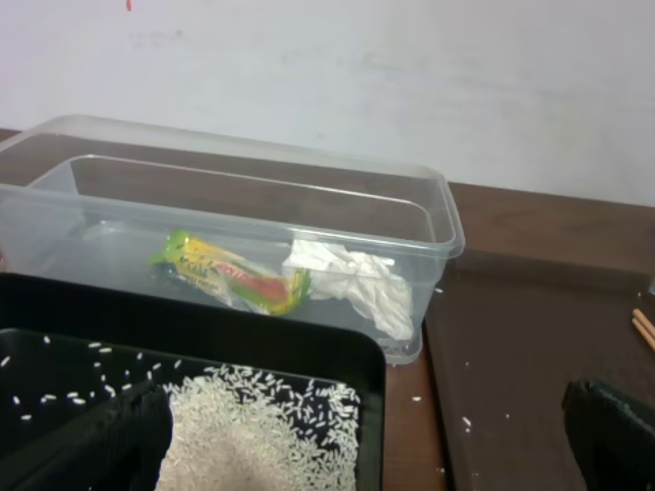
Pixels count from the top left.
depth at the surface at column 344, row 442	265 millimeters
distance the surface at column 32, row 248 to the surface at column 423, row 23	460 millimeters
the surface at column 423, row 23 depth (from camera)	519 millimeters
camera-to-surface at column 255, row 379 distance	298 millimeters
